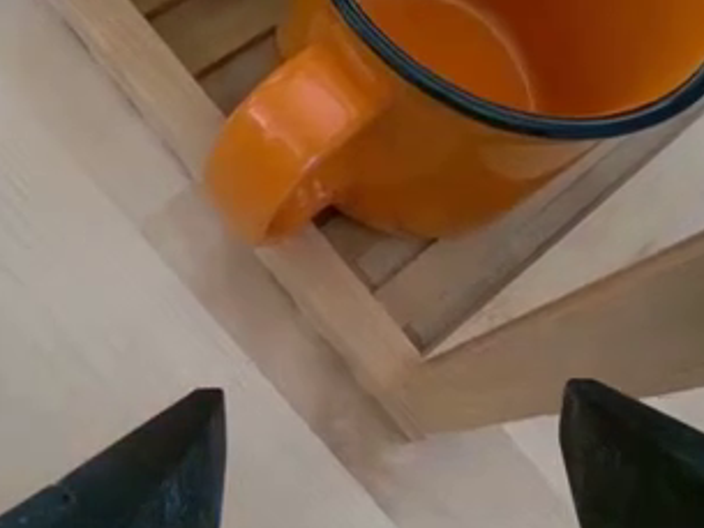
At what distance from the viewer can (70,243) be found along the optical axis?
0.23m

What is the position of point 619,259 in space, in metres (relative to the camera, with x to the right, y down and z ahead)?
(0.084, -0.001, 0.240)

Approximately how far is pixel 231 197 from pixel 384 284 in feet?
0.27

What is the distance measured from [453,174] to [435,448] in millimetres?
95

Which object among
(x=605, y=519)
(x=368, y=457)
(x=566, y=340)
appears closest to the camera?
(x=605, y=519)

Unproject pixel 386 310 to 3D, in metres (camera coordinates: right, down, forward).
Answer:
(0.011, 0.015, 0.242)

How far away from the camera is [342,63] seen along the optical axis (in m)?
0.16

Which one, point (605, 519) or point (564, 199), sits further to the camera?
point (564, 199)

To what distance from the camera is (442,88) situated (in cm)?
15.6

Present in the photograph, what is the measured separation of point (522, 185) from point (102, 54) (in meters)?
0.14

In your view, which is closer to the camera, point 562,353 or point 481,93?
point 562,353

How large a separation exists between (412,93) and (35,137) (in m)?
0.14

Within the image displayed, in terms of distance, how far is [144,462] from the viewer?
0.08 meters

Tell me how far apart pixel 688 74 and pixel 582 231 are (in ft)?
0.27

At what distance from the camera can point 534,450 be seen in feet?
0.80

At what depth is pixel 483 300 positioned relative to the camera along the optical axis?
0.25 m

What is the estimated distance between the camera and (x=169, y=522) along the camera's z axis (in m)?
0.08

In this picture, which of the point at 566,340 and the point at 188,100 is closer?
the point at 566,340

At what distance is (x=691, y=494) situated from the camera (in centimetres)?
7.5

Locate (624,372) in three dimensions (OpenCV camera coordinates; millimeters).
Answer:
(46, 18, 127)

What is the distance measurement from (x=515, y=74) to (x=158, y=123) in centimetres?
12.0

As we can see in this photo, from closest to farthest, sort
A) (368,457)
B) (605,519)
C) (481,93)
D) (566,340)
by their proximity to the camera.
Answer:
(605,519), (566,340), (368,457), (481,93)

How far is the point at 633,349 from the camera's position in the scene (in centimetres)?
12.0
